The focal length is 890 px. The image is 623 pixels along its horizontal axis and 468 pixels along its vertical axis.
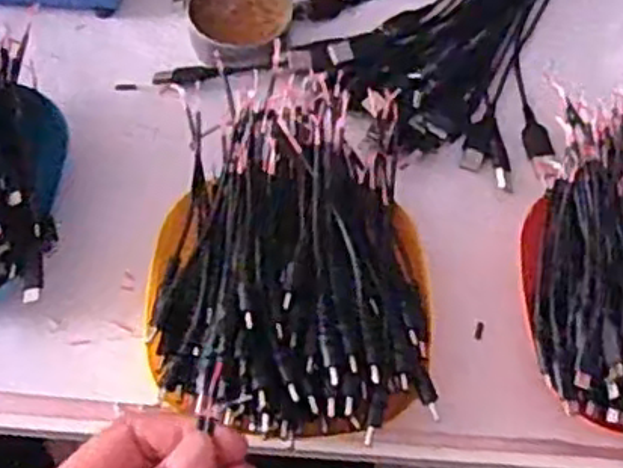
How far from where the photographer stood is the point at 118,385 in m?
0.45

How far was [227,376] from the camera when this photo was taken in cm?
39.2

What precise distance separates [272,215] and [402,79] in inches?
5.43

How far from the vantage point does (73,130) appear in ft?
1.60

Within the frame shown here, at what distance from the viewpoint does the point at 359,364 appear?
15.96 inches

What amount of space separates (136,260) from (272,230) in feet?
0.28

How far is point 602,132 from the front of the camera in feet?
1.50

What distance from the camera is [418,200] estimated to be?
1.615 feet

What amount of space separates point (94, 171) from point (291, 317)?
5.88 inches

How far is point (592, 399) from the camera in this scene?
1.379ft

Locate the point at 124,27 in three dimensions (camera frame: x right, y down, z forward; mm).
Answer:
(-120, -134, 569)

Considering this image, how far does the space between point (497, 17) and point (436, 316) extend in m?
0.21

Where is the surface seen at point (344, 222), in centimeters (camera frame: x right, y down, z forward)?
(1.7, -0.6, 43.7)

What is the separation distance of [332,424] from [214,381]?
0.196ft

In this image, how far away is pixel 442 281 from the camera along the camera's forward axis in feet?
1.56

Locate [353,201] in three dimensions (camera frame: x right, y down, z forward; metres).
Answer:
(0.022, -0.017, 0.445)

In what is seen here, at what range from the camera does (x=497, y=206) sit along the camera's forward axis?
502mm

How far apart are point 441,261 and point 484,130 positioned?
0.291 ft
